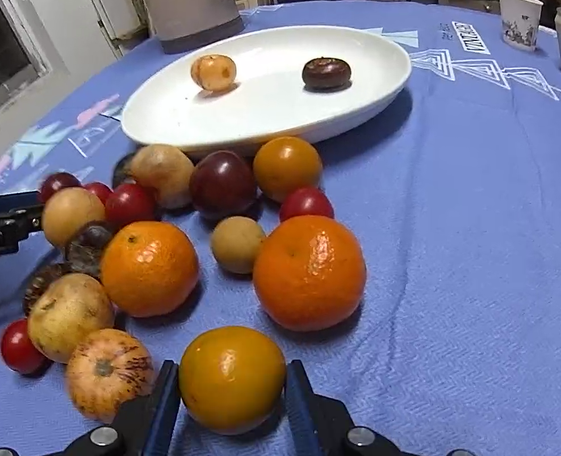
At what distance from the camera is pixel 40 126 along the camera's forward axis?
44.7cm

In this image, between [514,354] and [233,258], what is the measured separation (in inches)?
5.30

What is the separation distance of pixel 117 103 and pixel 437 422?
48.5cm

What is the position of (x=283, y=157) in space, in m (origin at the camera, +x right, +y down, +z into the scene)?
(0.002, -0.038, 0.183)

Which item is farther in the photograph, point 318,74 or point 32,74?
point 32,74

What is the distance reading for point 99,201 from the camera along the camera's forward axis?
20.4 cm

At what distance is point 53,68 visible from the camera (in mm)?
1198

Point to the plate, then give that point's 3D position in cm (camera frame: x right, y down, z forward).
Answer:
[265,104], at (-1.0, -10.6, 28.7)

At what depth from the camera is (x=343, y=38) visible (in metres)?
0.333

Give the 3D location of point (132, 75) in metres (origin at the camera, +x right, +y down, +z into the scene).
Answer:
(-0.237, -0.269, 0.515)

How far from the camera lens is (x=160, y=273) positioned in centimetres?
14.1

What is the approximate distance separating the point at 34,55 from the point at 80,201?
59.56 inches

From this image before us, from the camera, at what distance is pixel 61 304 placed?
0.133 m

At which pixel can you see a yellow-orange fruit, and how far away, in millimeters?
[230, 385], 95 millimeters

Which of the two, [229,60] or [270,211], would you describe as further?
[229,60]

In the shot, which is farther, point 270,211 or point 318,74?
point 318,74

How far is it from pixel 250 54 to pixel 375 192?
26.6 centimetres

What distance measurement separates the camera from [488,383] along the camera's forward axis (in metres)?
0.111

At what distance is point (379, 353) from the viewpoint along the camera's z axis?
0.130 m
